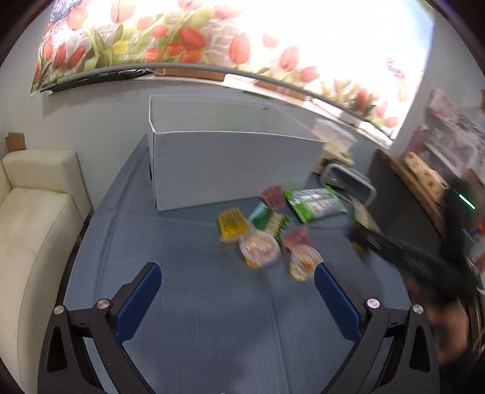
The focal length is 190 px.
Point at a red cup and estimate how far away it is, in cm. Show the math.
Position in the image: (274, 197)
Opposite edges: (268, 187), (280, 208)
Apparent size = √((280 − 268)² + (208 − 187)²) = 24 px
Physical size ≈ 4.1 cm
Depth = focal length × physical size ÷ apparent size = 190 × 4.1 ÷ 24 = 32.5 cm
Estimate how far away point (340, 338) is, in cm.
17.5
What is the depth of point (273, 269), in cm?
23.0
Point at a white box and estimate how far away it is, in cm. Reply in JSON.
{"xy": [230, 163], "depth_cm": 24.4}
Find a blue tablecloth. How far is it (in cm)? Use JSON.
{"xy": [181, 303], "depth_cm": 17.3}
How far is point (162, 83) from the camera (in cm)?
41.5
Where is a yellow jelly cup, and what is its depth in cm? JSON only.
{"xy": [231, 226], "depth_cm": 23.1}
